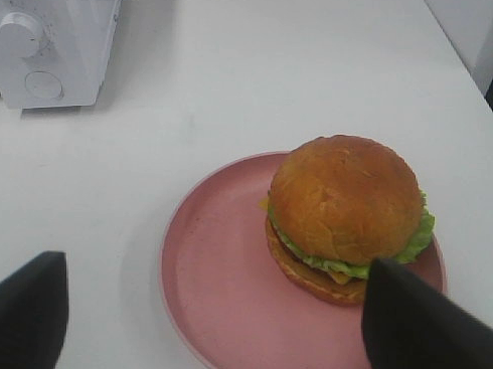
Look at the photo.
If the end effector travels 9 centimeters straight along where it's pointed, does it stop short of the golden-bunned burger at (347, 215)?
Yes.
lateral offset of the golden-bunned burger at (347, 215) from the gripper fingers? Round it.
8 centimeters right.
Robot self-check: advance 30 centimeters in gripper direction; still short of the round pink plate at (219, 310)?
No.
